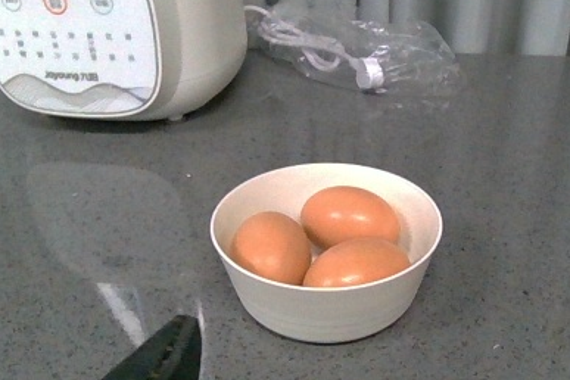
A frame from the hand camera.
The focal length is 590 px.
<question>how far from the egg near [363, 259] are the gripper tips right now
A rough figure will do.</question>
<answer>175 millimetres</answer>
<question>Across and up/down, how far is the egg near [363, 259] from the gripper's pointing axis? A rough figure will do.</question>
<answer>right by 1 millimetre, down by 93 millimetres</answer>
